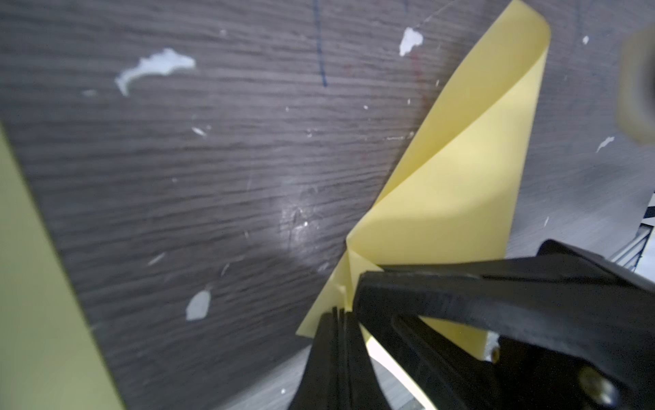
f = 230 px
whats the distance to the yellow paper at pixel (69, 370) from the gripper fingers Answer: 7.6 cm
